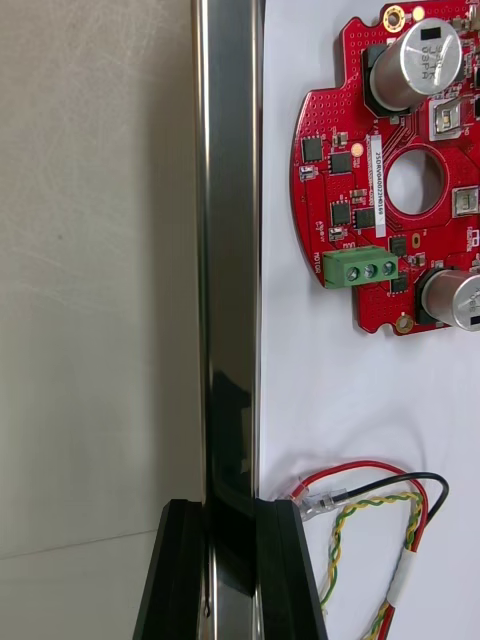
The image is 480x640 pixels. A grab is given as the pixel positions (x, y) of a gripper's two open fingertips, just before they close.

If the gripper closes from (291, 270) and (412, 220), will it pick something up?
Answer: No

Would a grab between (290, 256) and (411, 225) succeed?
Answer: No

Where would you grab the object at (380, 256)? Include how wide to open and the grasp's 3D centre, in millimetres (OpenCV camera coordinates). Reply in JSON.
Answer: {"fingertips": [[360, 316], [361, 221]], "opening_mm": 34, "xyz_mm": [46, -18, 141]}

